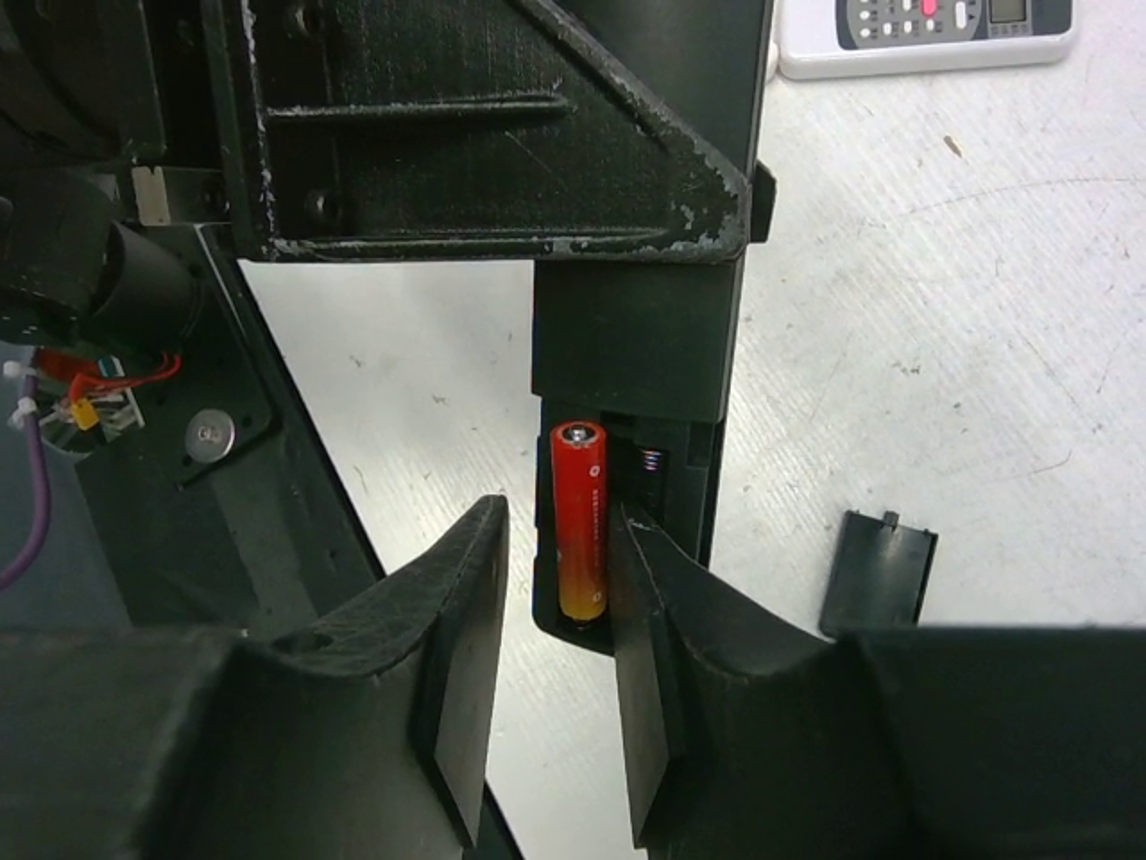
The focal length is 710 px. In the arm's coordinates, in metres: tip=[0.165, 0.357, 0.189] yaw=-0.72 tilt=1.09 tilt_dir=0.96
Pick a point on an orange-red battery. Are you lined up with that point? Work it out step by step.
Orange-red battery: at (579, 447)
Going straight down, the gripper lands at: (555, 516)
Error right in the image ≈ 0.009 m
Error up in the image ≈ 0.011 m
Image right, in the arm's axes = (cos(yaw), sin(yaw)) = (cos(-0.72), sin(-0.72)) = (0.752, -0.659)
Image up, in the arm's axes = (-sin(yaw), cos(yaw)) = (0.659, 0.752)
Move = error right × image right + error up × image up = 0.009 × (0.752, -0.659) + 0.011 × (0.659, 0.752) = (0.014, 0.002) m
New position = tip + move = (0.165, 0.357) + (0.014, 0.002) = (0.179, 0.359) m
Distance to move = √(0.014² + 0.002²) = 0.014 m
Lined up (within 0.02 m)? 0.014 < 0.02, so yes
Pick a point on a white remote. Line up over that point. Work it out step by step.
White remote: at (829, 36)
Going straight down, the gripper lands at: (555, 516)
Error right in the image ≈ 0.099 m
Error up in the image ≈ 0.245 m
Image right, in the arm's axes = (cos(yaw), sin(yaw)) = (cos(-0.72), sin(-0.72)) = (0.752, -0.659)
Image up, in the arm's axes = (-sin(yaw), cos(yaw)) = (0.659, 0.752)
Move = error right × image right + error up × image up = 0.099 × (0.752, -0.659) + 0.245 × (0.659, 0.752) = (0.236, 0.119) m
New position = tip + move = (0.165, 0.357) + (0.236, 0.119) = (0.401, 0.476) m
Distance to move = √(0.236² + 0.119²) = 0.264 m
Lined up to begin with (within 0.02 m)? 0.264 ≥ 0.02, so no
